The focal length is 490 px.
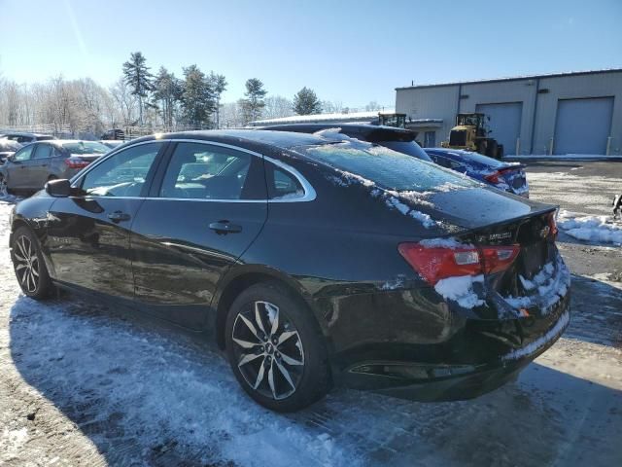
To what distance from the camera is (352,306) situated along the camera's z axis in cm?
253

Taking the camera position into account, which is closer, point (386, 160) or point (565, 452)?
point (565, 452)

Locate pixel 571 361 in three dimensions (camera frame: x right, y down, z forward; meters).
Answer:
(1.97, 0.97, 3.71)

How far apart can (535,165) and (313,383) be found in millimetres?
32147

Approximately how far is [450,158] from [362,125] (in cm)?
320

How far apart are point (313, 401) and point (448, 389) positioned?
809mm

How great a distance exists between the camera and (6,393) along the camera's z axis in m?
3.17

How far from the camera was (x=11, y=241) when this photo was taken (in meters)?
5.03

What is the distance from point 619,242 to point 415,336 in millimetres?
6856

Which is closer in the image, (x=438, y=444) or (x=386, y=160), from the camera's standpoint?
(x=438, y=444)

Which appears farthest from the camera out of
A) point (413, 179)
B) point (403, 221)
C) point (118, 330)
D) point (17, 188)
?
point (17, 188)

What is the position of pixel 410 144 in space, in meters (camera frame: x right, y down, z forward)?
(1.32, -1.18, 6.50)

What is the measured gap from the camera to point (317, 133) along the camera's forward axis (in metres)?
4.00

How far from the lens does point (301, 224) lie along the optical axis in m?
2.77

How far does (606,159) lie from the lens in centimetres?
3466

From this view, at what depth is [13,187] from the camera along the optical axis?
43.0ft

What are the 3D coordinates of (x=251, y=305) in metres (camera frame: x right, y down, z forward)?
(-0.36, 0.43, 2.95)

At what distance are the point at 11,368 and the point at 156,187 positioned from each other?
1640mm

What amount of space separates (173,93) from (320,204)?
72.2 meters

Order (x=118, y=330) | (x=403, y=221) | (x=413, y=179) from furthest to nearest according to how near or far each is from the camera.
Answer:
(x=118, y=330)
(x=413, y=179)
(x=403, y=221)

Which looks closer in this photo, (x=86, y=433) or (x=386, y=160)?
(x=86, y=433)

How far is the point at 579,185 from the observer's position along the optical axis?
59.7 ft

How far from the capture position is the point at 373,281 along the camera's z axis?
2461 mm
